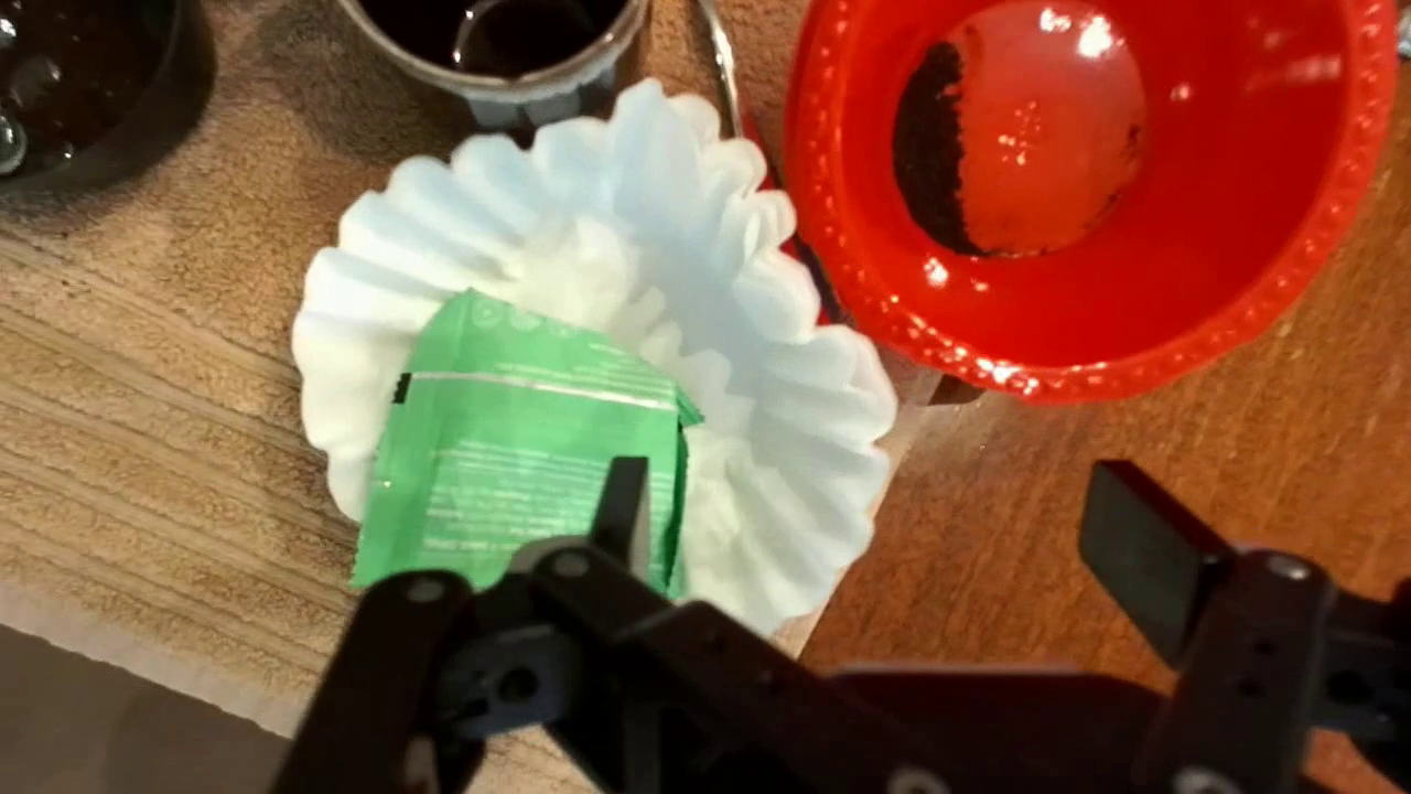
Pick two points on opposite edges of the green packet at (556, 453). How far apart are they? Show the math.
True size ≈ 8.2 cm
Opposite edges: (383, 435), (684, 467)
Size in pixels = √((684 - 383)² + (467 - 435)²) = 303 px
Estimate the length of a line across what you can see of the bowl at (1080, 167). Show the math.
True size ≈ 14.2 cm
Opposite edges: (797, 201), (1357, 201)
Size in pixels = 1357 - 797 = 560 px
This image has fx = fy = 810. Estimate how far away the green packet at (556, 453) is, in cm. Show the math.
Depth = focal length · true size / size in pixels = 810 · 8.2 / 303 = 21.9 cm
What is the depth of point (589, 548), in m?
0.119
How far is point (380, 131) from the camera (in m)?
0.252
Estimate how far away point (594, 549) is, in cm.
11.9
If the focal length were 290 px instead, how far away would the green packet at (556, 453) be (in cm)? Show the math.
Depth = focal length · true size / size in pixels = 290 · 8.2 / 303 = 7.8 cm
